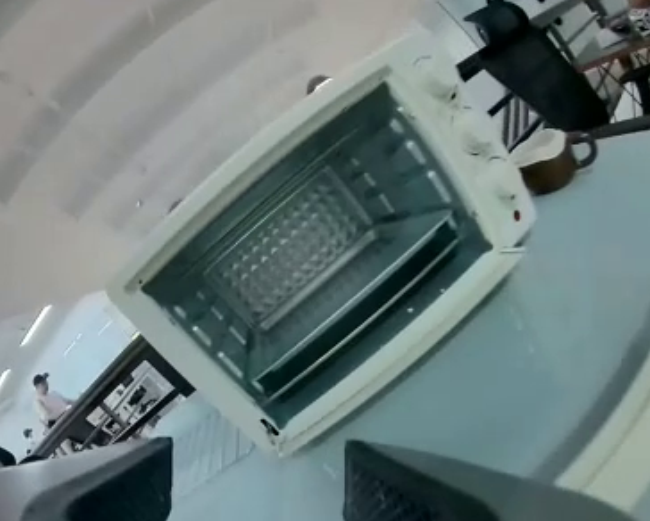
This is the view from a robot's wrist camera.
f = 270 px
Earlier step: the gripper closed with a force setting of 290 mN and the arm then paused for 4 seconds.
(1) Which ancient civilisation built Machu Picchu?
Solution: The Inca
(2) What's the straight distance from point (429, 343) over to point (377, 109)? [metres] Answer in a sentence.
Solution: From point (429, 343) to point (377, 109) it is 0.259 m.
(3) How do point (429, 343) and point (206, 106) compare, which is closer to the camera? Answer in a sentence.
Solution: Between point (429, 343) and point (206, 106), the one that comes first in depth is point (429, 343).
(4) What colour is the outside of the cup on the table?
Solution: Brown
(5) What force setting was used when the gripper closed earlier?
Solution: The gripper closed with a force setting of 290 mN.
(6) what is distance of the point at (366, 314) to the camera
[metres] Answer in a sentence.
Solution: The depth of the point at (366, 314) is 0.340 m.
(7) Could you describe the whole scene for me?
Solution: A white toaster oven with its inside exposed sits on a pale table, seen at a tilt, with a brown cup beside it. Two dark gripper fingers reach in from the bottom edge. Behind the table is a bright indoor space with a dark chair and a person in the background.
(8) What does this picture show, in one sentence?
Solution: It shows a tilted view from a gripper of an open white toaster oven on a light-coloured table, with a brown cup next to it.
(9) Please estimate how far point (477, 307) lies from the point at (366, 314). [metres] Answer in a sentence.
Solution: Taking depth into account, point (477, 307) and the point at (366, 314) are 0.129 m apart.
